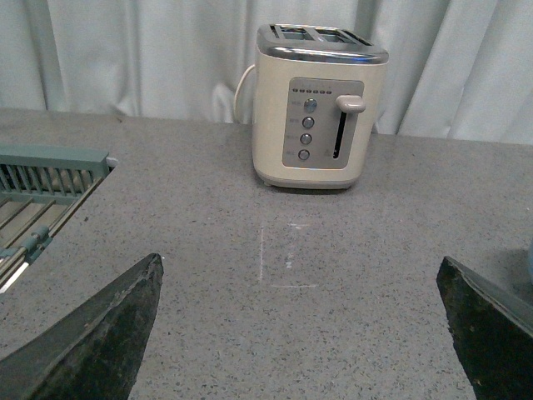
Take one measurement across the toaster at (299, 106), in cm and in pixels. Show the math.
Physical span ≈ 14.8 cm
Edge pixels: (254, 104), (375, 110)
Span in pixels = √((375 - 254)² + (110 - 104)²) = 121 px
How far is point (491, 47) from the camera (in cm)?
58.3
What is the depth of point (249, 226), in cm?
39.5
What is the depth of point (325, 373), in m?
0.25
